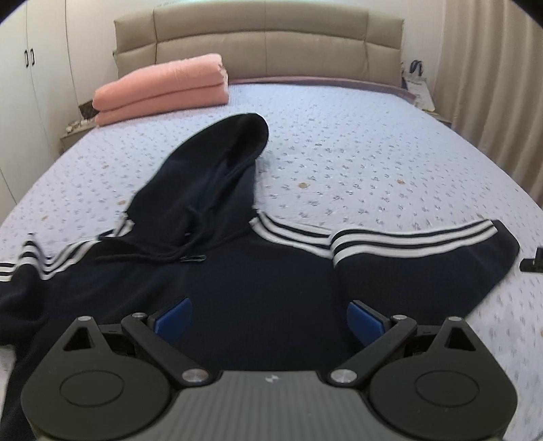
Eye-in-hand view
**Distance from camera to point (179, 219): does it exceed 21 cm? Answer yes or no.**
Yes

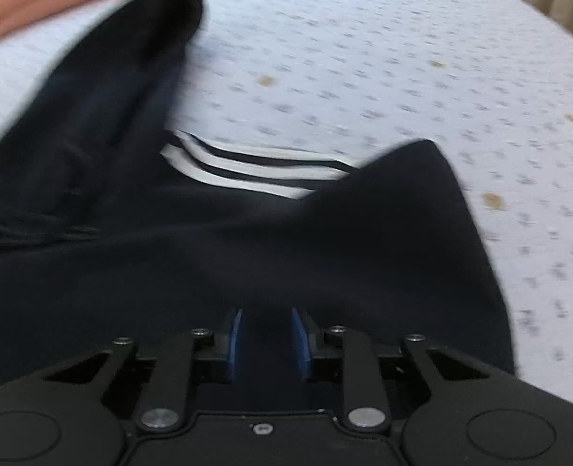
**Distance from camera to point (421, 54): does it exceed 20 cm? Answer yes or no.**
Yes

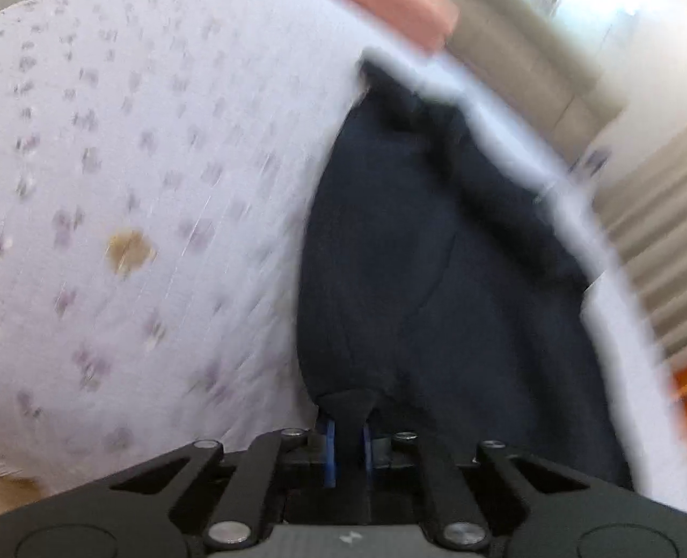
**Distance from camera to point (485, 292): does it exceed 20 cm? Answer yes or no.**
Yes

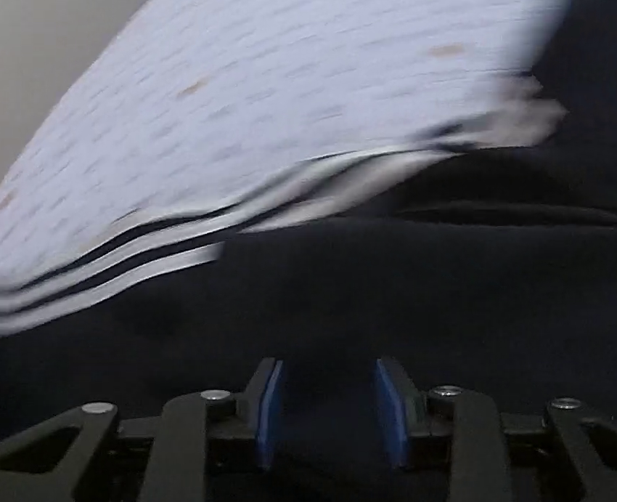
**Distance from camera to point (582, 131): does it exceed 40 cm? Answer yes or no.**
No

